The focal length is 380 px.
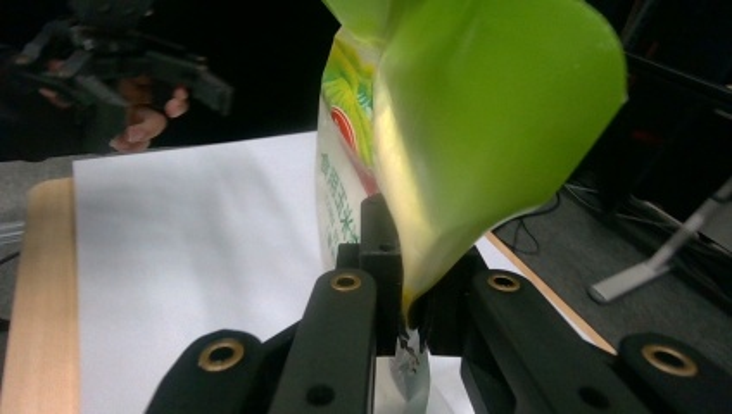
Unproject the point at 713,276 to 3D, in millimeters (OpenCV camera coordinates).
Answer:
(1491, 301, 1595)

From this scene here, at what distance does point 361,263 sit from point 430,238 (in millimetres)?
17

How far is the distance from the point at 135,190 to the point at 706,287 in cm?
204.4

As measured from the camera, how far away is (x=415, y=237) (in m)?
0.079

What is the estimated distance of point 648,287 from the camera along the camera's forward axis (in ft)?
4.887

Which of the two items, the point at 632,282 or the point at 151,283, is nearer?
the point at 151,283

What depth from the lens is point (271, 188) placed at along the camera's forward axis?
57.0 centimetres

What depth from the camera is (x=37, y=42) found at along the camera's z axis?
0.880ft

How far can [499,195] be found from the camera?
0.066 meters

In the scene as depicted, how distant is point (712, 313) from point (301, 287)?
5.729ft

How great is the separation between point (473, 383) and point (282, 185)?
0.533 m

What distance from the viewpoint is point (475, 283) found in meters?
0.074

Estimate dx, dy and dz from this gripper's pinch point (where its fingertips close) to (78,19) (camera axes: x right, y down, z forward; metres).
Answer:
(-0.231, -0.152, 0.176)

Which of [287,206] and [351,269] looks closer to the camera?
[351,269]

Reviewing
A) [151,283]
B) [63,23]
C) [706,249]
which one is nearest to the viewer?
[63,23]

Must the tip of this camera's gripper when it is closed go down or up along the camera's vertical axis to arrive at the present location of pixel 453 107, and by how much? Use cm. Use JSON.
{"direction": "up", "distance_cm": 2.4}

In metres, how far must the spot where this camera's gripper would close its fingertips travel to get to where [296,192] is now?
0.475

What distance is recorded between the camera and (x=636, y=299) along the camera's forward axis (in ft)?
4.672

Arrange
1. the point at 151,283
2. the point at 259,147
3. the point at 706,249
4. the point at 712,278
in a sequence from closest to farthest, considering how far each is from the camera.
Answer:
the point at 151,283 → the point at 259,147 → the point at 712,278 → the point at 706,249

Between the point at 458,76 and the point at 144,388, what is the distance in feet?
1.264

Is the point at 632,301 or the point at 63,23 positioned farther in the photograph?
the point at 632,301

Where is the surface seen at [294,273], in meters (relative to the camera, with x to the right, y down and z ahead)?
(-0.086, 0.081, 0.455)

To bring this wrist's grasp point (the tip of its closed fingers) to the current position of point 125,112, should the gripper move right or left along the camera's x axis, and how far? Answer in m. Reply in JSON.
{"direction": "left", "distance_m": 0.165}

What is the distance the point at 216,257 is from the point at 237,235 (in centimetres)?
4.3

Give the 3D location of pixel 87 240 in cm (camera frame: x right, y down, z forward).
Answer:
(-33.0, 4.0, 44.2)

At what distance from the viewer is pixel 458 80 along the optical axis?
0.065m

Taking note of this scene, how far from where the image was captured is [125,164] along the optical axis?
0.561m
